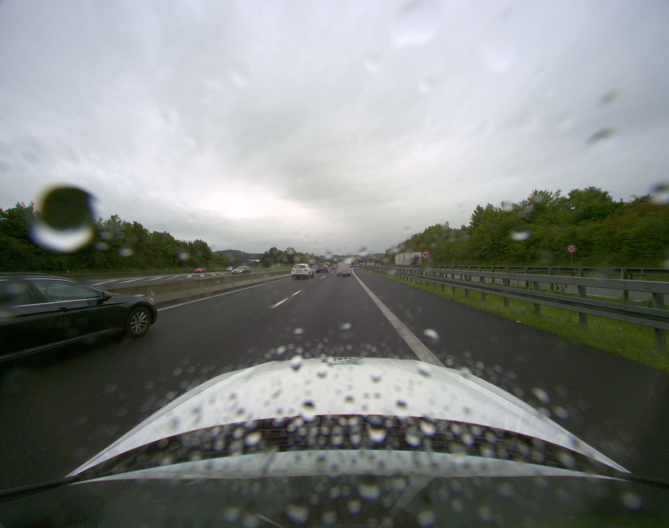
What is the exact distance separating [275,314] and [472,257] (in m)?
44.8

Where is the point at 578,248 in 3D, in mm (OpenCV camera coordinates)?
(23089, -1348, 24187)

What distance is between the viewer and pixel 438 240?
70.5 m

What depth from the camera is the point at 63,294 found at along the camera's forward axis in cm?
414

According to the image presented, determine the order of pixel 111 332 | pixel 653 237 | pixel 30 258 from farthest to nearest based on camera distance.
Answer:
pixel 30 258 > pixel 653 237 > pixel 111 332

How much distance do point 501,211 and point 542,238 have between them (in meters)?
15.2

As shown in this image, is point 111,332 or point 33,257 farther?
point 33,257

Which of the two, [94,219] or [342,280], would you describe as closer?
[342,280]

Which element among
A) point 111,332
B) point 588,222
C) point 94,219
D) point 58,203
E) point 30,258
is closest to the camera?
point 111,332

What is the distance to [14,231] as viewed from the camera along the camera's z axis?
3353cm

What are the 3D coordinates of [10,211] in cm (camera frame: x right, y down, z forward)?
(-4452, -689, 3392)

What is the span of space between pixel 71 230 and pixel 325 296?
166 feet

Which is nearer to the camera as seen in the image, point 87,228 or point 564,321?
point 564,321

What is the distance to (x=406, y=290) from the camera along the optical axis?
46.8 feet

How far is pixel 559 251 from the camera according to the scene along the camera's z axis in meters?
26.5

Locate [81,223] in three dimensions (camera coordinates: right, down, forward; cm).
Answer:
(-4325, -643, 4201)

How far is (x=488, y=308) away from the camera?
8.14m

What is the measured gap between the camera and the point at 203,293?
13.1m

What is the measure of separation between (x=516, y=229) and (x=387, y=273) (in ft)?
63.6

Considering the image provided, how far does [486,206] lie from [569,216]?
23959mm

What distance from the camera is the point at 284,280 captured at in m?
23.9

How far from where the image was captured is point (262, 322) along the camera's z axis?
21.7 feet

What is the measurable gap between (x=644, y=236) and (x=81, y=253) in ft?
229
